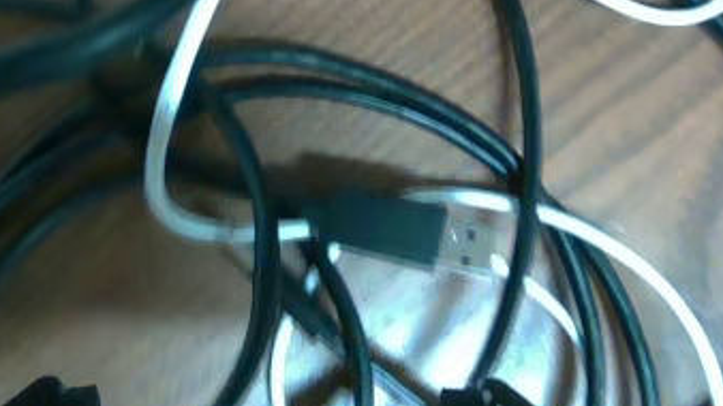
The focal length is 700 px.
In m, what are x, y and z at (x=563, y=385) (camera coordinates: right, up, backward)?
(0.051, -0.047, -0.188)

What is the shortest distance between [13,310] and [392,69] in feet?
0.373

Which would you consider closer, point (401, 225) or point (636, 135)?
point (401, 225)

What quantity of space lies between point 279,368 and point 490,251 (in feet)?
0.199

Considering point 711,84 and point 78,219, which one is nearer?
point 78,219

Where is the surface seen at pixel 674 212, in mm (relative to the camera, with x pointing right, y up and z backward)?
(81, -2, -193)

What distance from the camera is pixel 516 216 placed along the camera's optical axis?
0.183 m

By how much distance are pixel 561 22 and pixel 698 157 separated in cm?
5.1

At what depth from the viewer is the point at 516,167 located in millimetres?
183

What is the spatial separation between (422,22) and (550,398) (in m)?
0.102

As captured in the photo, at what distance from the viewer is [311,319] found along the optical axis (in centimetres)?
17.3

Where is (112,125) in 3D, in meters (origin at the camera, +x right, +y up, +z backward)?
(-0.063, 0.020, -0.168)

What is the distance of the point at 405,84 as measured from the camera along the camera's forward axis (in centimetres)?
18.0

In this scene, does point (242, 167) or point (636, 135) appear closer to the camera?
point (242, 167)

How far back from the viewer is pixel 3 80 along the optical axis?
164 mm

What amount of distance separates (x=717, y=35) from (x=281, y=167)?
0.397 ft

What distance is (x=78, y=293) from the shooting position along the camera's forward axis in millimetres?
168

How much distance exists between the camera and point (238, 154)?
0.545ft

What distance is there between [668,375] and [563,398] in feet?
0.093

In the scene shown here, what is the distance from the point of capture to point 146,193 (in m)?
0.168

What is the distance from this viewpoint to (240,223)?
175mm
